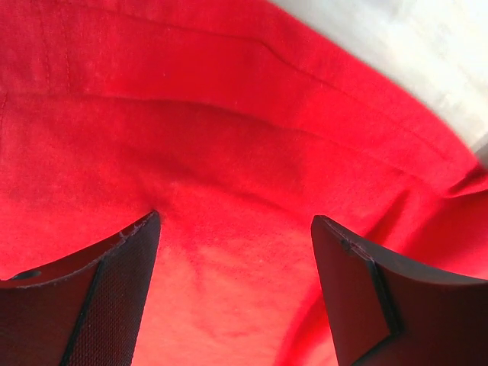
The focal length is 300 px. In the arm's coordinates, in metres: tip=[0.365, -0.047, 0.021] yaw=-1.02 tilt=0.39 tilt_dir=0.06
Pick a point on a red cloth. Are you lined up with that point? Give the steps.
Red cloth: pixel (212, 113)
Where the gripper would land: (235, 211)
Offset right in the image ≈ -0.009 m
Offset up in the image ≈ 0.052 m
Image right, in the arm's axes = (cos(yaw), sin(yaw)) = (cos(-1.02), sin(-1.02)) = (0.523, -0.852)
Image up, in the arm's axes = (-sin(yaw), cos(yaw)) = (0.852, 0.523)
Move = offset right × image right + offset up × image up = -0.009 × (0.523, -0.852) + 0.052 × (0.852, 0.523) = (0.040, 0.035) m
Target = tip + move = (0.365, -0.047) + (0.040, 0.035) = (0.405, -0.012) m
Distance to move = √(0.040² + 0.035²) = 0.053 m
Lined up (within 0.02 m)? 0.053 ≥ 0.02, so no
